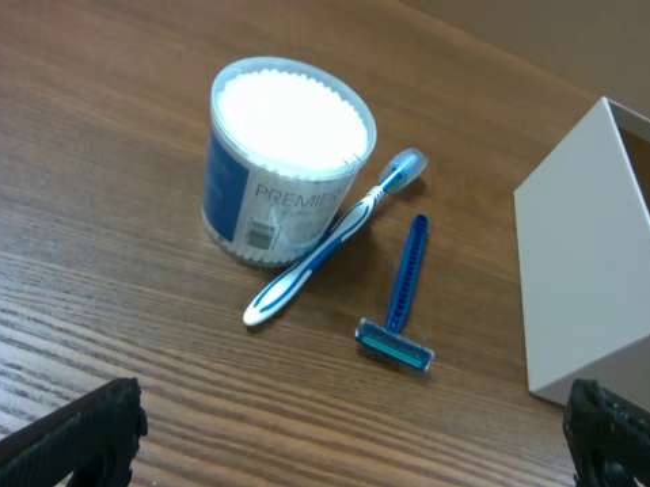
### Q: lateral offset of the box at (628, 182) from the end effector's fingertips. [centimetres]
15.2 cm to the right

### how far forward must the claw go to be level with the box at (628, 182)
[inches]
About 6.5 in

